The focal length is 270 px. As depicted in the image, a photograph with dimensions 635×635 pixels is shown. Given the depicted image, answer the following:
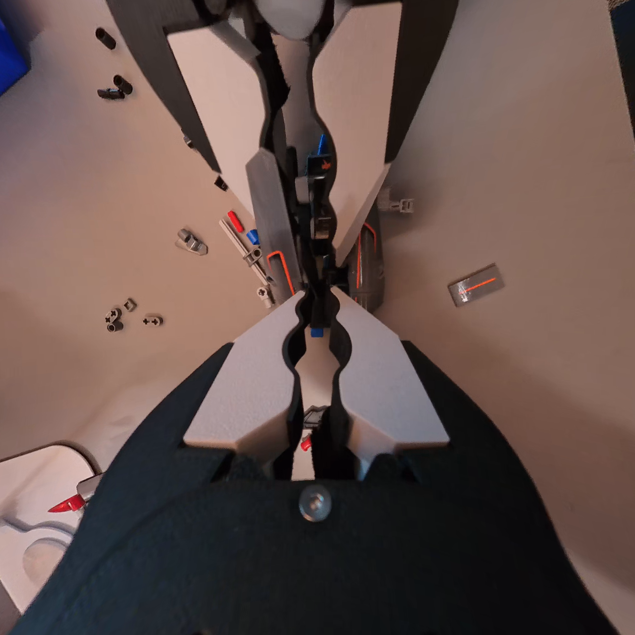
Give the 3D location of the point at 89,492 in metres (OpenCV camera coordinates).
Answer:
(-0.175, 0.134, 0.204)

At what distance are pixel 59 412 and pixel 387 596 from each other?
0.315 meters

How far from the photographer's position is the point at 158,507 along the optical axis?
5.2 centimetres

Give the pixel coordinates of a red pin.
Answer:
(235, 220)

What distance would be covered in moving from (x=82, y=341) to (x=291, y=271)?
20.9 centimetres

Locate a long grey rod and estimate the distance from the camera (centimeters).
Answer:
(245, 252), 18.9 centimeters

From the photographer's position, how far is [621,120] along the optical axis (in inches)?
6.14

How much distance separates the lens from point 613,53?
15.1 cm

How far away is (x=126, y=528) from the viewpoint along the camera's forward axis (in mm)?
49

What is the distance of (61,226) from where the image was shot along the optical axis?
0.679ft

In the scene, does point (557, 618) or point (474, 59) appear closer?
point (557, 618)

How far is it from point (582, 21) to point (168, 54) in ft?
0.734

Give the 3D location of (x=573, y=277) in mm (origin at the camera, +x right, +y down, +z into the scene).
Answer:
(166, -26, 173)

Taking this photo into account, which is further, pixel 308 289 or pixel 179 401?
pixel 308 289

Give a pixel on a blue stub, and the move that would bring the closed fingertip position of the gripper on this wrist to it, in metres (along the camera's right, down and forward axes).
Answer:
(317, 332), offset (0.000, 0.025, 0.014)

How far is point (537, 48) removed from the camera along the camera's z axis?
0.154m

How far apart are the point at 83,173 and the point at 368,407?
26.1cm

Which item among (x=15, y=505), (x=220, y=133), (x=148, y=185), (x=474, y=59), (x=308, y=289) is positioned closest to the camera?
(x=220, y=133)

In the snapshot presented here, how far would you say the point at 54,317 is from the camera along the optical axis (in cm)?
22.1

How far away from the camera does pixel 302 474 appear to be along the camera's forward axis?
0.724 ft
